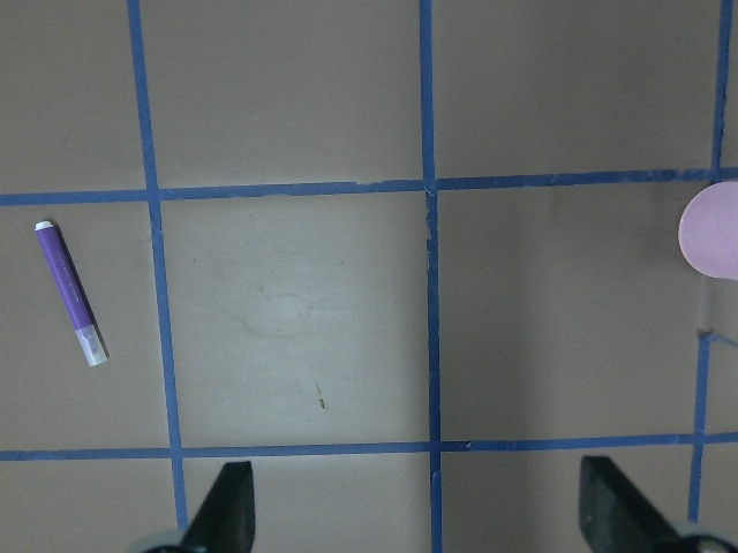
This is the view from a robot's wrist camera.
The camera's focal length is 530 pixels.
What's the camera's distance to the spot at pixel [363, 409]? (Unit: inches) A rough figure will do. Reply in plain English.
The spot at pixel [363, 409] appears at a camera distance of 19 in.
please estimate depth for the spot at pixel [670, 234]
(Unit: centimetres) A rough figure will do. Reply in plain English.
From the viewpoint of this photo, the spot at pixel [670, 234] is 46 cm away.
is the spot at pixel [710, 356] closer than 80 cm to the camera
Yes
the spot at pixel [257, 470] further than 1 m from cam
No
